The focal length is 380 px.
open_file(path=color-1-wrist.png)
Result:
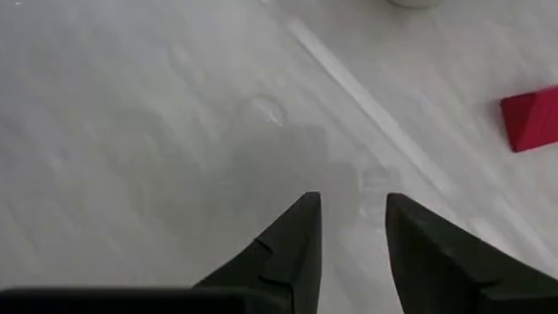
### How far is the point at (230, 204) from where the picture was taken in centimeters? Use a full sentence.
The distance between the lens and the point at (230, 204) is 19.5 cm.

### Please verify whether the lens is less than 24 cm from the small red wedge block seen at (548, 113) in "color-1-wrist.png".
yes

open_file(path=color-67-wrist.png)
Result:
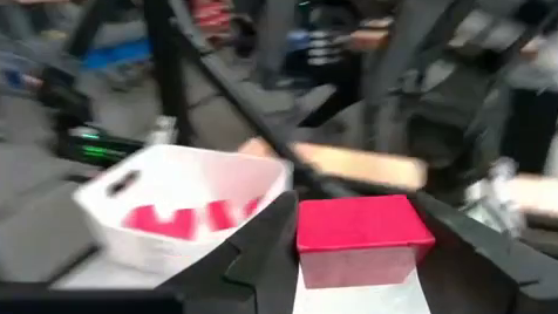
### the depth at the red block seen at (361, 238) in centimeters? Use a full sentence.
From where the picture was taken, the red block seen at (361, 238) is about 8.8 cm away.

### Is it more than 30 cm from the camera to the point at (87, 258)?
yes

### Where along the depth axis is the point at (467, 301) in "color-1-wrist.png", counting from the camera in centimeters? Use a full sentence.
The estimated depth of the point at (467, 301) in "color-1-wrist.png" from the camera is 5.8 cm.

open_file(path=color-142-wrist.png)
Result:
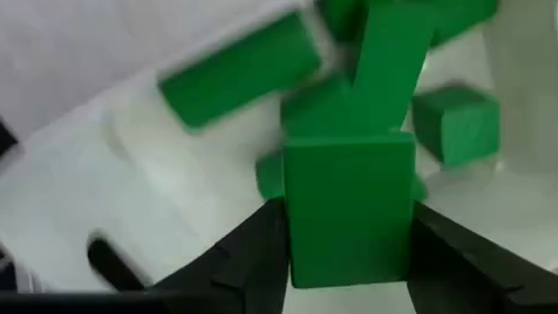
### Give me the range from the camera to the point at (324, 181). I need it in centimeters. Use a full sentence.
Along the camera's viewing axis, the point at (324, 181) is 8.7 cm out.

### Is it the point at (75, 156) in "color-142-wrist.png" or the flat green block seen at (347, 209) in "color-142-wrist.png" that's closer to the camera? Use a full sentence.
Looking at the point at (75, 156) in "color-142-wrist.png" and the flat green block seen at (347, 209) in "color-142-wrist.png", the camera sits closer to the flat green block seen at (347, 209) in "color-142-wrist.png".

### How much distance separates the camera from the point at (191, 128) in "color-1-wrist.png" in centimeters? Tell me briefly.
The point at (191, 128) in "color-1-wrist.png" sits 19.6 cm from the camera.

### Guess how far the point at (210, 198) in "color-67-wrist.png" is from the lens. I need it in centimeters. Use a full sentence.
The point at (210, 198) in "color-67-wrist.png" lies at roughly 50.2 cm from the camera.

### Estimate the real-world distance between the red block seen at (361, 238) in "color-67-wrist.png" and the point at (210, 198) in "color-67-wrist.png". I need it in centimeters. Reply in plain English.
Straight-line distance, the red block seen at (361, 238) in "color-67-wrist.png" to the point at (210, 198) in "color-67-wrist.png": 42.9 cm.

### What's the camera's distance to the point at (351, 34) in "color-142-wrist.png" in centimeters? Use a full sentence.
The camera sees the point at (351, 34) in "color-142-wrist.png" at a depth of 16.3 cm.

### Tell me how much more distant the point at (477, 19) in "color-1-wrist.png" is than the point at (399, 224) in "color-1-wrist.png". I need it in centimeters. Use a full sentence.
The front-to-back separation from the point at (399, 224) in "color-1-wrist.png" back to the point at (477, 19) in "color-1-wrist.png" is 10.1 cm.

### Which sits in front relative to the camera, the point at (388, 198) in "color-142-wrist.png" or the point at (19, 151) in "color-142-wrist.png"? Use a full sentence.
Out of the point at (388, 198) in "color-142-wrist.png" and the point at (19, 151) in "color-142-wrist.png", closest to the camera is the point at (388, 198) in "color-142-wrist.png".

